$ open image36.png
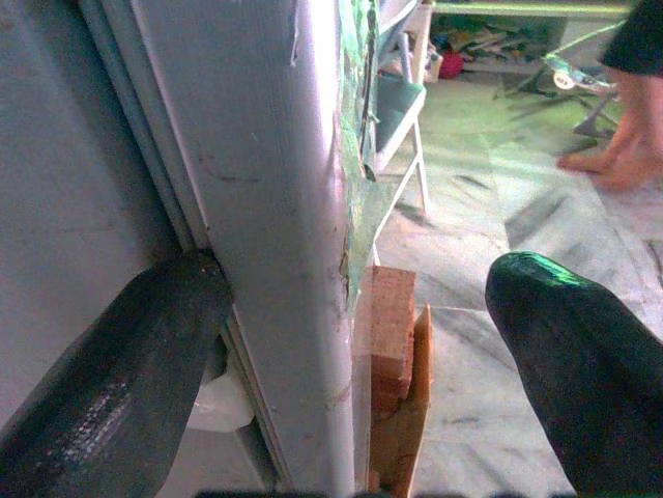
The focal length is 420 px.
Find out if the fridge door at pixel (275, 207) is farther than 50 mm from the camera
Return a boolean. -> True
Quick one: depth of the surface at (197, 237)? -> Approximately 90 mm.
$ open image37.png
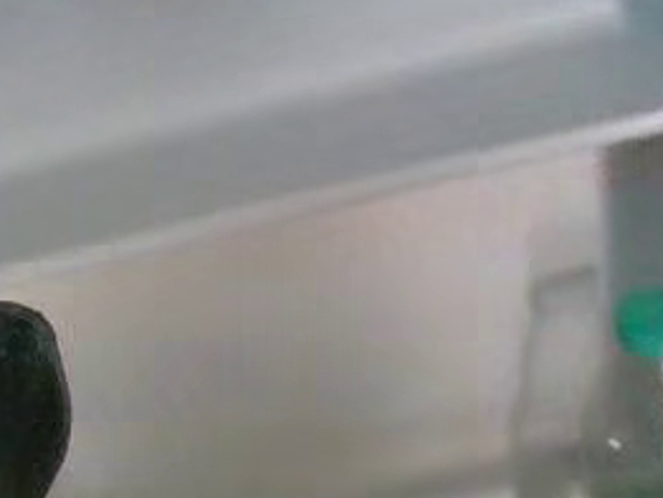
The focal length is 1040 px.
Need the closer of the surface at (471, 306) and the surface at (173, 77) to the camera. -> The surface at (173, 77) sits closer.
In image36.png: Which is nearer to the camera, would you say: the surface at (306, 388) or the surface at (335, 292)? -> I'd say the surface at (335, 292).
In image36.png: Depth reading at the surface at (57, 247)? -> Roughly 92 mm.
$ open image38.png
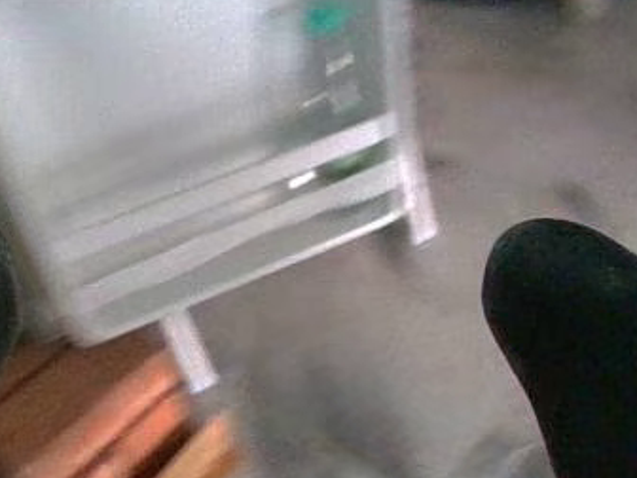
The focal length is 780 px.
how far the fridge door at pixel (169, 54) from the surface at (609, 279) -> Just about 612 mm.
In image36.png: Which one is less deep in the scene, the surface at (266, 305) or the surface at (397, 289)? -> Going with the surface at (266, 305).
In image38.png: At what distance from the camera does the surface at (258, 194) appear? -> Looks like 703 mm.
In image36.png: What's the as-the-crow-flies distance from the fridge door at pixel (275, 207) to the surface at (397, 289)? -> ~750 mm
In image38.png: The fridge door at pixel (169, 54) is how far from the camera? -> Close to 653 mm.
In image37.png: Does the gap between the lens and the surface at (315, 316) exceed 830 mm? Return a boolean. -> False
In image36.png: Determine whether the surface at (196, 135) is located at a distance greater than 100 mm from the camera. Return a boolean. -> False
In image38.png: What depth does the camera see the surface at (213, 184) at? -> It's about 675 mm away.
